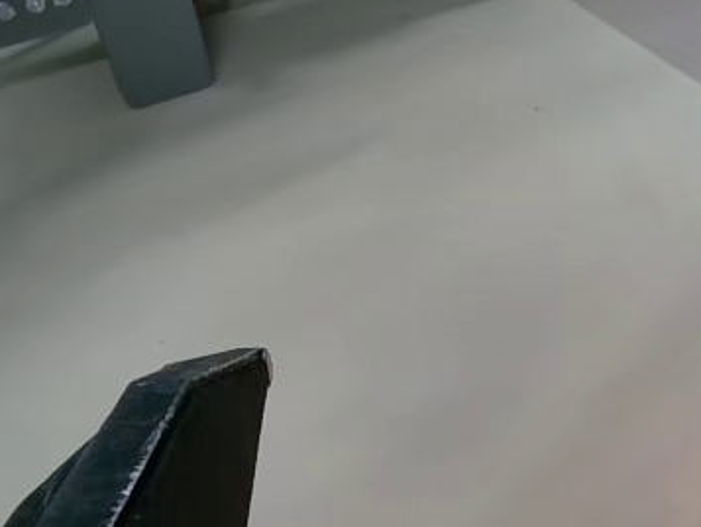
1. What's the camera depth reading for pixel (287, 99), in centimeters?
35.1
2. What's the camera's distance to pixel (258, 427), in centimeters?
10.1
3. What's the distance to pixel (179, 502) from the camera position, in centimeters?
7.1
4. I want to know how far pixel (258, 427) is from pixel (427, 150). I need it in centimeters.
23.5
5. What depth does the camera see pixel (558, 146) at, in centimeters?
31.9
